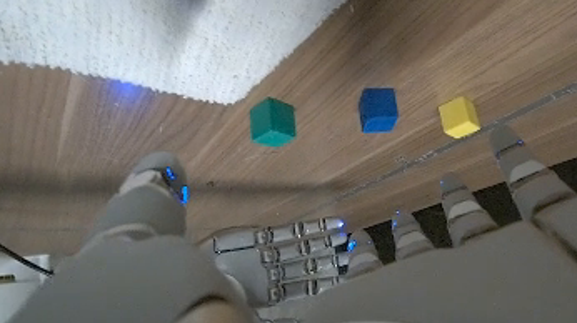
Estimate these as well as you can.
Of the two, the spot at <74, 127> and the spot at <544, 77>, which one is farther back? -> the spot at <74, 127>
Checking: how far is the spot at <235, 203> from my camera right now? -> 591 millimetres
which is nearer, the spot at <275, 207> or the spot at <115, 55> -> the spot at <115, 55>
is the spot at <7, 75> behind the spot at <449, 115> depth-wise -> nope
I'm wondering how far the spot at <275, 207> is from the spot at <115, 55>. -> 428 millimetres
